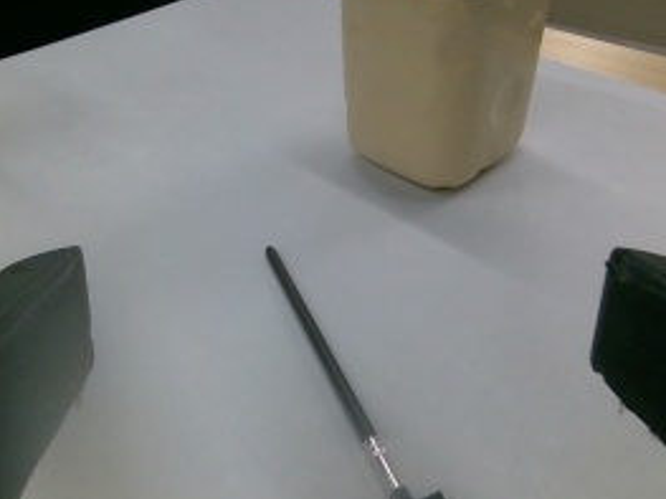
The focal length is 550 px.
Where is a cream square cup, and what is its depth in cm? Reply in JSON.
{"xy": [441, 41], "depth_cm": 24.2}
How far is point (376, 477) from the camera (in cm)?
18.8
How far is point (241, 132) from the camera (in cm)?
37.5
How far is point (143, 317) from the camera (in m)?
0.26
